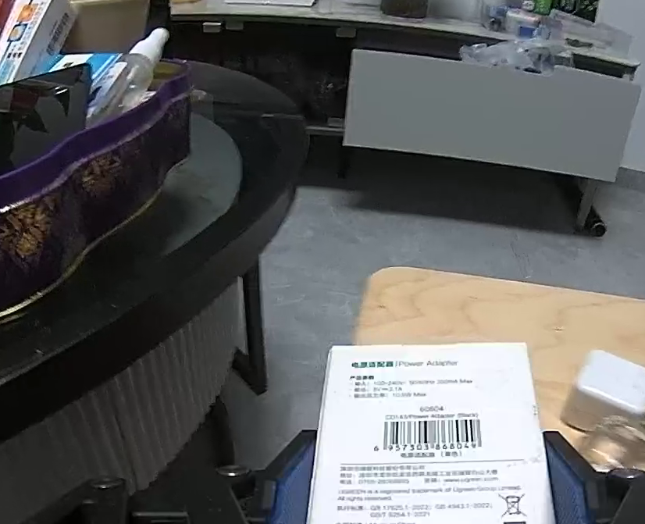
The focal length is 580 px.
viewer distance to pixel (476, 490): 4.5in
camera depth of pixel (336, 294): 42.6in
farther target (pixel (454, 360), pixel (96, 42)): Pixel (96, 42)
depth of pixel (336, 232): 50.4in
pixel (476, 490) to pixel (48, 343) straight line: 7.5in
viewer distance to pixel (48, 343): 9.0in
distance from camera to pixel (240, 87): 23.6in
